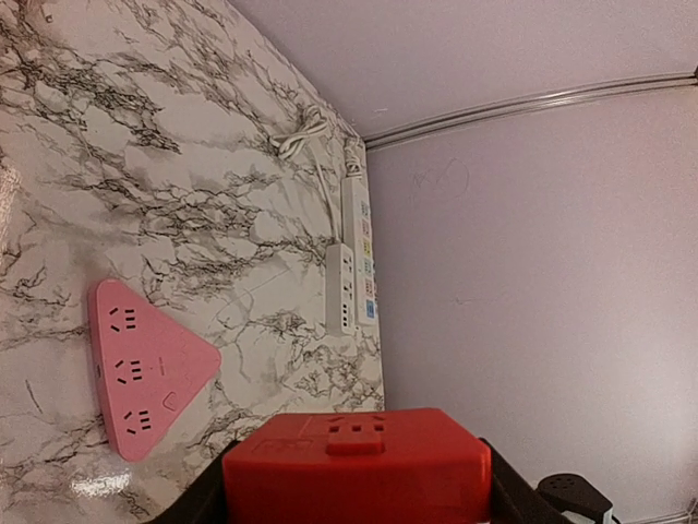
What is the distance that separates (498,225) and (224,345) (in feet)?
2.144

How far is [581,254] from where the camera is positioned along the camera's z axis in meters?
0.709

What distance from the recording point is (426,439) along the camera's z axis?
81 mm

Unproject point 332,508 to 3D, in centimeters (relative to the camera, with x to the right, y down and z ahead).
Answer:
(-0.5, 4.9, 6.5)

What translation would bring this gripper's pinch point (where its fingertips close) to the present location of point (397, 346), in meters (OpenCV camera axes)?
(0.097, 0.128, 0.757)

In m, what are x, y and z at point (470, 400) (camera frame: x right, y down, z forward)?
(0.254, 0.290, 0.758)

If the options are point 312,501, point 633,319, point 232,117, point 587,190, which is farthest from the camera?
point 587,190

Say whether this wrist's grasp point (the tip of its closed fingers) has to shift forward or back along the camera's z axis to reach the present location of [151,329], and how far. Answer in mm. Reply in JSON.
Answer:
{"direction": "forward", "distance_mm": 179}

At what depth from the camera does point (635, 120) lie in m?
0.684

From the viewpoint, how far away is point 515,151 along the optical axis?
80.9cm

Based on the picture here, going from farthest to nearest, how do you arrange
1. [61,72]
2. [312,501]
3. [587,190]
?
[587,190] > [61,72] > [312,501]

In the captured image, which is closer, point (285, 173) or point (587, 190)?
point (285, 173)

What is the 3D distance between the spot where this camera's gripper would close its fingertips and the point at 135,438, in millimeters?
244

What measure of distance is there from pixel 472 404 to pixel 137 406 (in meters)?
0.693

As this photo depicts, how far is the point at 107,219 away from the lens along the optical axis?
0.281 meters

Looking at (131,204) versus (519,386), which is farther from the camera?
(519,386)

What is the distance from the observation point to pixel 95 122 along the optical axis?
10.64 inches

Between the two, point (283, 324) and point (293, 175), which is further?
point (293, 175)

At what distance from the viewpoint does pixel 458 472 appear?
68mm

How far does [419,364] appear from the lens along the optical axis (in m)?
0.821

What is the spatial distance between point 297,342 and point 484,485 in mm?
476

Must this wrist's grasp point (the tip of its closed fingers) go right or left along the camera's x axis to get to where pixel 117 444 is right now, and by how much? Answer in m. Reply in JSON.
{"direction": "left", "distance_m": 0.188}

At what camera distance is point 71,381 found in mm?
225

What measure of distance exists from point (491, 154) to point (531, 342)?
45.4 cm

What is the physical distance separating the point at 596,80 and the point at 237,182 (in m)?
0.875

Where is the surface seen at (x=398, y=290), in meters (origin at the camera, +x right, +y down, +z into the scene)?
(0.101, 0.051, 0.874)

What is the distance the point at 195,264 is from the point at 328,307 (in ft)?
0.926
